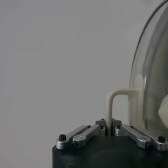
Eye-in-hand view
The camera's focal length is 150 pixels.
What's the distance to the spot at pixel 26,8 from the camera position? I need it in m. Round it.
Approx. 0.54 m.
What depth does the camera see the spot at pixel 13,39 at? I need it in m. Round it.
Approx. 0.54 m.
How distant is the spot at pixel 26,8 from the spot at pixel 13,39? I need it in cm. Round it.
Approx. 11 cm.
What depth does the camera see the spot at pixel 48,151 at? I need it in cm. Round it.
Approx. 56 cm.
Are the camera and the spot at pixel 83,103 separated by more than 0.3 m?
Yes.
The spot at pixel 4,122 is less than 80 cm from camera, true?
Yes.
